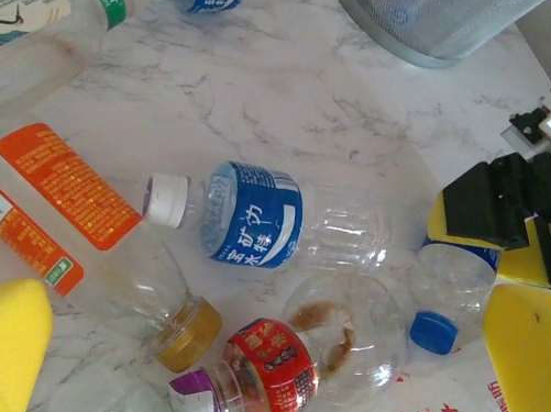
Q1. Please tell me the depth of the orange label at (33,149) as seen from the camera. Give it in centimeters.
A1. From where the picture was taken, the orange label at (33,149) is about 21.4 centimeters away.

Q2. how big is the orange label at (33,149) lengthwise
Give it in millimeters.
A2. The object referred to as the orange label at (33,149) is roughly 74 millimeters long.

